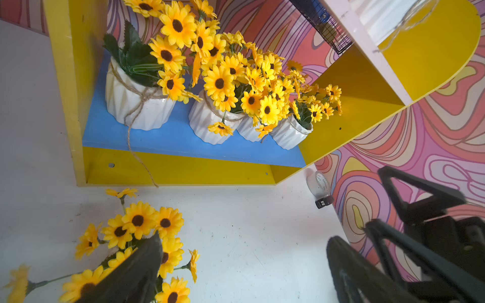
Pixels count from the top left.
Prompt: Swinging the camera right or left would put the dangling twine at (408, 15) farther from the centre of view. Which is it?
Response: left

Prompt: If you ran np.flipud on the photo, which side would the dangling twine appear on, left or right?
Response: right

